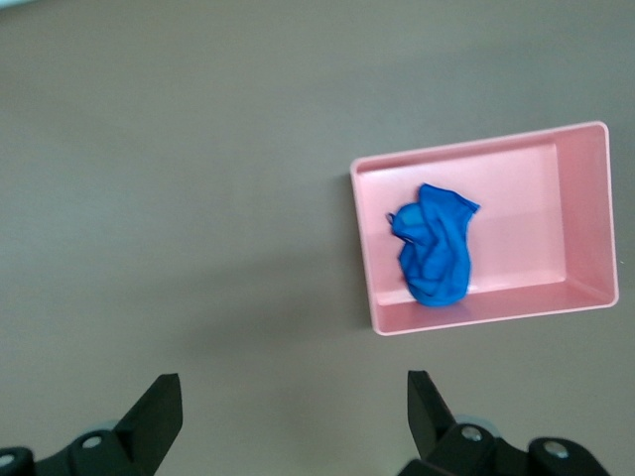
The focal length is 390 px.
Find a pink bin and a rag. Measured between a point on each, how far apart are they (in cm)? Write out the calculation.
Pink bin: pixel (580, 217), depth ≈ 54.5 cm
Rag: pixel (436, 258), depth ≈ 57.9 cm
Difference across the image ≈ 20.7 cm
Depth difference = 57.9 - 54.5 = 3.4 cm
Total distance = sqrt(difference across the image^2 + depth difference^2) = sqrt(20.7^2 + 3.4^2) = 21.0 cm
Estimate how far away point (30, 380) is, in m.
0.68
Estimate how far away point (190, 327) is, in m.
0.65
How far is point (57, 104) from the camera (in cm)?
60.8
